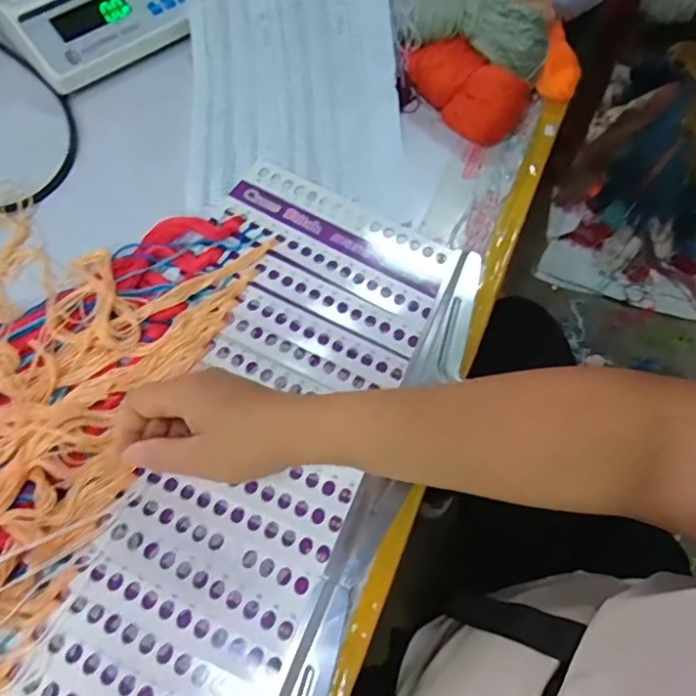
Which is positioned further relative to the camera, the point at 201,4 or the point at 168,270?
the point at 201,4

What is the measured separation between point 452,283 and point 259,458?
0.23 metres

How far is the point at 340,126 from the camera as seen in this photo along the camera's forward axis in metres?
0.55

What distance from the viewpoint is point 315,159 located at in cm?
54.3

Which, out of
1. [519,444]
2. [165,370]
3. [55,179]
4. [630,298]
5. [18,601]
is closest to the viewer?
[519,444]

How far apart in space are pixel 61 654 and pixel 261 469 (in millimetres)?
179

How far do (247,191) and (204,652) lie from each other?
1.252 feet

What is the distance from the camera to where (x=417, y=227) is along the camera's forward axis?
0.51m

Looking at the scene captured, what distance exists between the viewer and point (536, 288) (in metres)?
1.16

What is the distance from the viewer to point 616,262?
118.3cm

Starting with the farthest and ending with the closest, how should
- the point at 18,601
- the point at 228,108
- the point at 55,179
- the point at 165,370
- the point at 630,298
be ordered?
the point at 630,298
the point at 228,108
the point at 55,179
the point at 165,370
the point at 18,601

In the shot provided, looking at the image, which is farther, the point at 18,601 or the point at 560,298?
the point at 560,298

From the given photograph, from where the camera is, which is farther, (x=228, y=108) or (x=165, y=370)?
(x=228, y=108)

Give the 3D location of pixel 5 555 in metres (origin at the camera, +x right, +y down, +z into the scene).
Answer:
(-0.224, 0.136, 0.362)

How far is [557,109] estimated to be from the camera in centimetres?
57.6

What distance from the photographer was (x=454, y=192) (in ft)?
1.73

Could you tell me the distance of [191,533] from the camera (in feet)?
1.29

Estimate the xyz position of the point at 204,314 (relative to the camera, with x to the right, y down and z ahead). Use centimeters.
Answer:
(-11.8, -2.8, 45.4)

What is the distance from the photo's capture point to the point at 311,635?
0.37m

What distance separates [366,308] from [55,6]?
1.407 feet

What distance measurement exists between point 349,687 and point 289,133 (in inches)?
18.96

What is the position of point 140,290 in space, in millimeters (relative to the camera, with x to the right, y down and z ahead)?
(-171, -47, 455)

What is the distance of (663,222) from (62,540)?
48.42 inches
